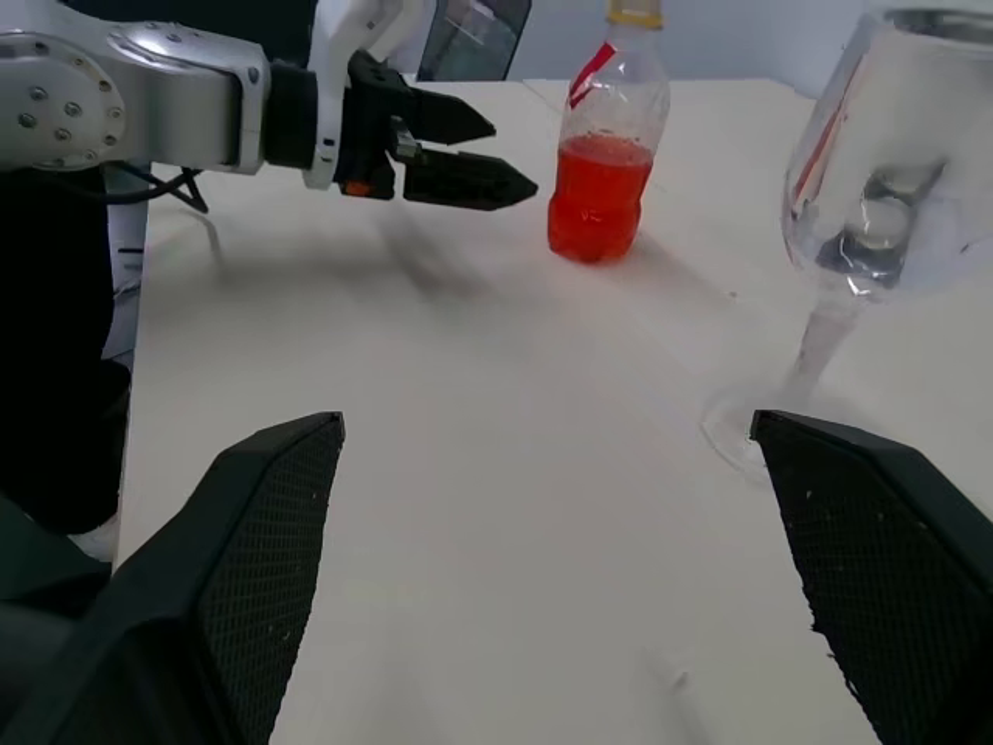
- Next, the distance between the bottle near (615, 115) and the red drink near (595, 210).
- Somewhere around 5.6 cm.
- Could you estimate how far the bottle is from the camera?
- It's about 34.2 cm away.
- Does the red drink near (595, 210) measure less than 3 cm from side to side?
- No.
